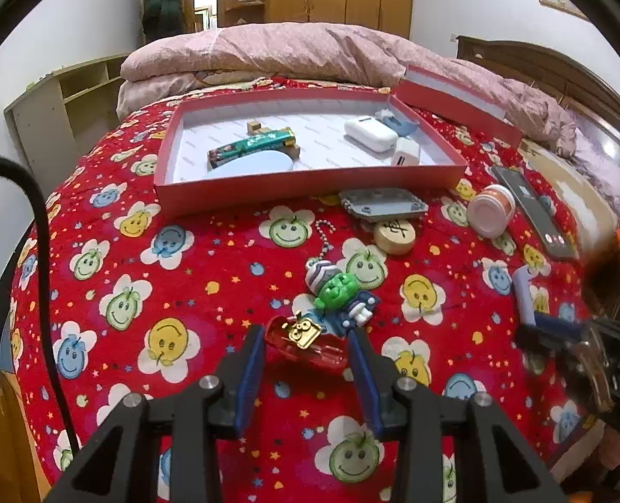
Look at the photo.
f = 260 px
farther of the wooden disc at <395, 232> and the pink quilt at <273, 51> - the pink quilt
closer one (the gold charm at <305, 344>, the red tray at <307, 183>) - the gold charm
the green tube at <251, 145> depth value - 21.4 cm
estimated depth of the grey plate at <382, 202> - 19.8 cm
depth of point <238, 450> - 9.8 cm
